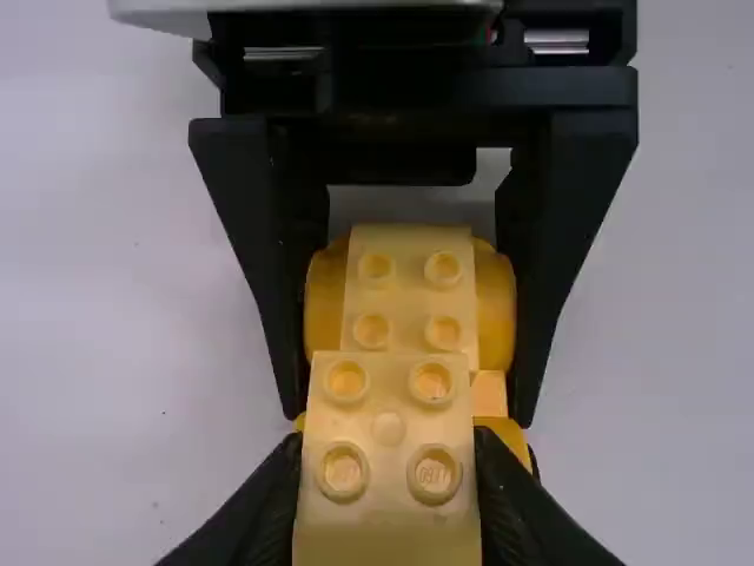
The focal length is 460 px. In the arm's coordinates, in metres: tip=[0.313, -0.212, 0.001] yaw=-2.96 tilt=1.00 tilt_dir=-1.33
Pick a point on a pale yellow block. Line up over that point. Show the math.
Pale yellow block: pixel (389, 476)
Going straight down, the gripper lands at: (389, 454)
Error right in the image ≈ 0.001 m
Error up in the image ≈ -0.006 m
Image right, in the arm's axes = (cos(yaw), sin(yaw)) = (cos(-2.96), sin(-2.96)) = (-0.984, -0.181)
Image up, in the arm's axes = (-sin(yaw), cos(yaw)) = (0.181, -0.984)
Move = error right · image right + error up · image up = 0.001 · (-0.984, -0.181) + (-0.006) · (0.181, -0.984) = (-0.002, 0.006) m
Target = tip + move = (0.313, -0.212) + (-0.002, 0.006) = (0.311, -0.206) m
Distance to move = √((-0.002)² + 0.006²) = 0.006 m
Lined up before moving (within 0.02 m)? 0.006 < 0.02, so yes
